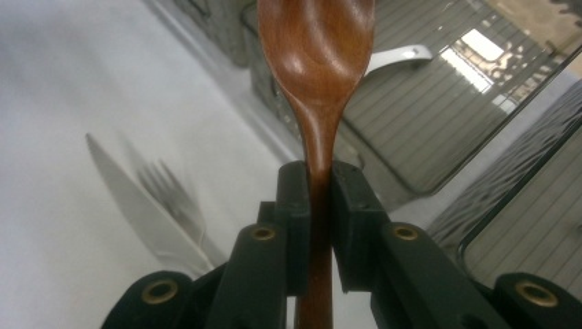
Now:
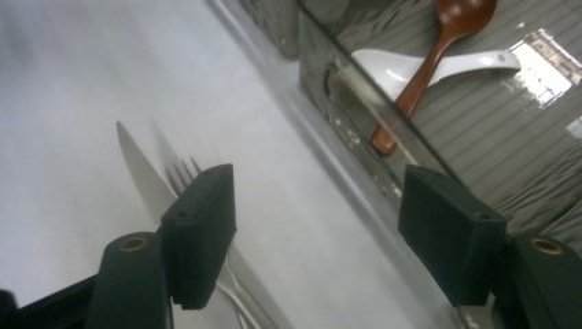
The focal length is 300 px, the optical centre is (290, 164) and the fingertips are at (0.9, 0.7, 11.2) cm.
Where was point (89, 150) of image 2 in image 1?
[61, 162]
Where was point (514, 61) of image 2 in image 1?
[426, 52]
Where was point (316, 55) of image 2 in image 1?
[262, 63]
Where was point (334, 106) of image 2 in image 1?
[282, 104]
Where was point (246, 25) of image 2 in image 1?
[199, 39]
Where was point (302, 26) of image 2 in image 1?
[247, 40]
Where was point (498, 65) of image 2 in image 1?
[415, 56]
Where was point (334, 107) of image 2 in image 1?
[282, 105]
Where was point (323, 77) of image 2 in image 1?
[270, 81]
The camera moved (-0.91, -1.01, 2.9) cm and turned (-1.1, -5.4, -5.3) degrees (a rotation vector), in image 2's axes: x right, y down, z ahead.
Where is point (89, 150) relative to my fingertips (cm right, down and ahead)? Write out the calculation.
Same point in image 1: (61, 162)
Lens distortion: small, but the shift is too small to rely on once the turn is undone
Estimated depth ~ 20.9 cm
Right of the camera ~ -14.2 cm
Down from the camera ~ -1.0 cm
Offset = (right, down, depth) - fingertips = (-14.2, -1.0, 20.9) - (0.9, 0.7, 11.2) = (-15.1, -1.7, 9.7) cm
If I closed now, would that point be between the fingertips? no
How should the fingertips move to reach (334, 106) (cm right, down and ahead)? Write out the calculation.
Same point in image 1: (282, 104)
Lens distortion: small
Without the rotation = (282, 104) rotated by (1.1, 5.4, 5.3) degrees = (316, 99)
Disparity in x = 316 - 334 = -18 px
Pixels from centre = 316 - 290 = 26 px
Depth = (focal length * move right - pixels from centre * move ahead) / disparity = (300 * (-0.91) - 26 * 2.9) / (-18) = (-273 - 75.4) / (-18) = -348.4 / (-18) = 19.4 cm
Right of the camera = (x - centre x) * depth / focal length = (334 - 290) * 19.4 / 300 = 2.8 cm
Down from the camera = (y - centre y) * depth / focal length = (106 - 164) * 19.4 / 300 = -3.8 cm
Offset = (right, down, depth) - fingertips = (2.8, -3.8, 19.4) - (0.9, 0.7, 11.2) = (1.9, -4.5, 8.2) cm
If I closed now, would that point be between the fingertips? no
